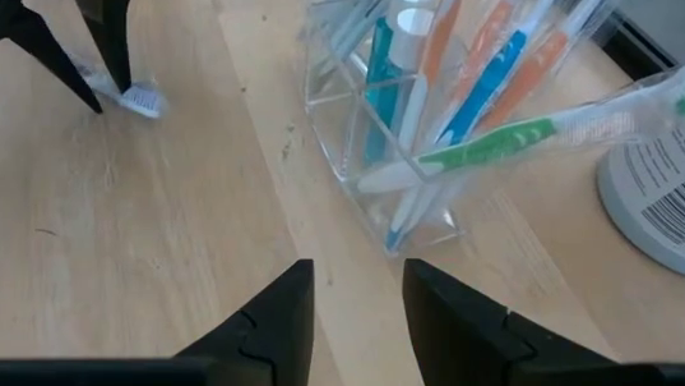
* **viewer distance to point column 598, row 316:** 0.230 metres
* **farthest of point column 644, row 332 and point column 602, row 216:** point column 602, row 216
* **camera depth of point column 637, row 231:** 0.249 metres
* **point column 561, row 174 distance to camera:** 0.282 metres
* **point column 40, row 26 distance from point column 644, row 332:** 0.371 metres
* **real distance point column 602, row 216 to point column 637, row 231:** 0.021 metres
